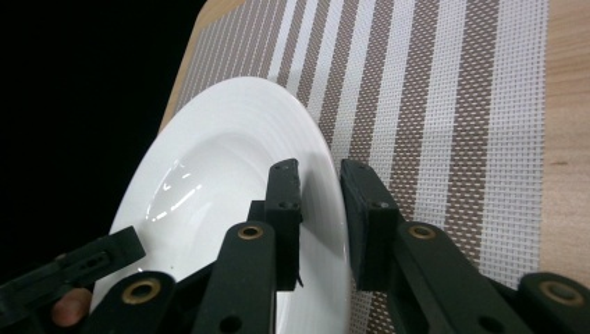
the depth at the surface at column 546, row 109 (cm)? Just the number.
9.4
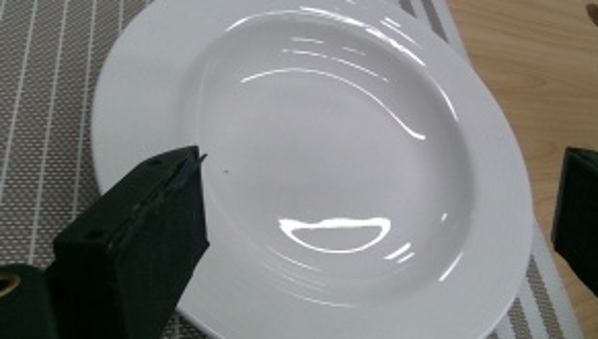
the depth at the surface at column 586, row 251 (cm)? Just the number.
7.9
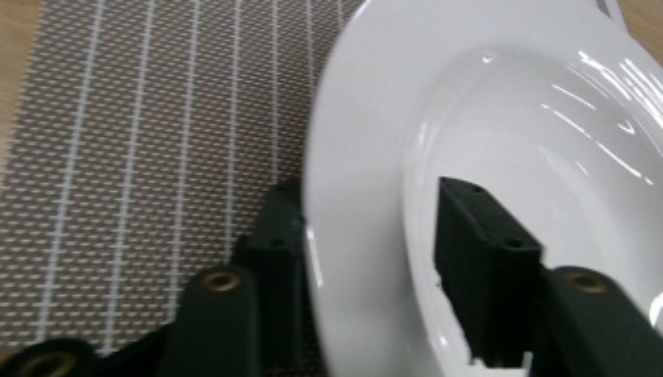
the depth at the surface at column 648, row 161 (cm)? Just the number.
17.5
